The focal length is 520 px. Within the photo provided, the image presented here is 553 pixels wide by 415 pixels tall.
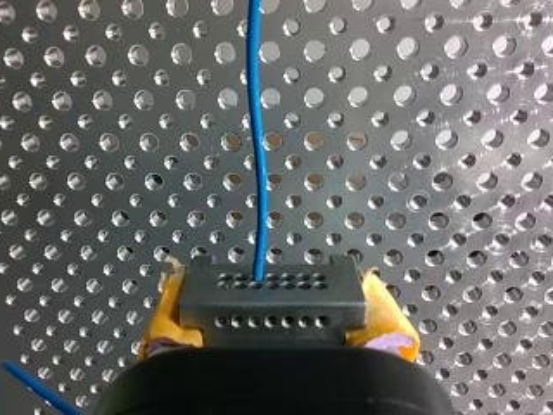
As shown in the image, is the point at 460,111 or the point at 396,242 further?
the point at 396,242

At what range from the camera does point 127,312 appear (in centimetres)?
28.7

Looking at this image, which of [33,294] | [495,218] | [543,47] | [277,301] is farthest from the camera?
[33,294]

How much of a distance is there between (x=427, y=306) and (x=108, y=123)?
18.6 centimetres

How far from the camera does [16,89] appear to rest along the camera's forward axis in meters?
0.248

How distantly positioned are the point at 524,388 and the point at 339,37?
21.1 centimetres

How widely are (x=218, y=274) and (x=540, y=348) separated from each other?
0.705ft

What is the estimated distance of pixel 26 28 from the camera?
9.35 inches

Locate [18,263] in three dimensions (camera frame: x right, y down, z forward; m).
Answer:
(-0.141, 0.031, 0.281)

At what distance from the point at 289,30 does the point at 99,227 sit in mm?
138

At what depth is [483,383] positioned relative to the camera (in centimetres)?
28.7

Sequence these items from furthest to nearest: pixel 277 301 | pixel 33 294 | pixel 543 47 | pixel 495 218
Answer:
pixel 33 294 → pixel 495 218 → pixel 543 47 → pixel 277 301

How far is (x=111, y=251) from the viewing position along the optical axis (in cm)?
27.5

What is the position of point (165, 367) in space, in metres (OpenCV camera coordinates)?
(-0.018, 0.026, 0.085)

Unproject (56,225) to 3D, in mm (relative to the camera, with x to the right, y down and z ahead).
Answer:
(-116, 10, 272)

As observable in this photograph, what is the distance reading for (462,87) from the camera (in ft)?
0.768

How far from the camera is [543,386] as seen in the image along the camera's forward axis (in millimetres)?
285

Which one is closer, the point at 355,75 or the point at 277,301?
the point at 277,301

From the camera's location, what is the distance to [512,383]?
28.6 centimetres

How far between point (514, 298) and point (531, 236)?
0.117ft

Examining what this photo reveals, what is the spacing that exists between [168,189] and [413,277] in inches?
5.26

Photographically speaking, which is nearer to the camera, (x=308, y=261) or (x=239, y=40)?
(x=239, y=40)

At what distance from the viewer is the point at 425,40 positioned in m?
0.228
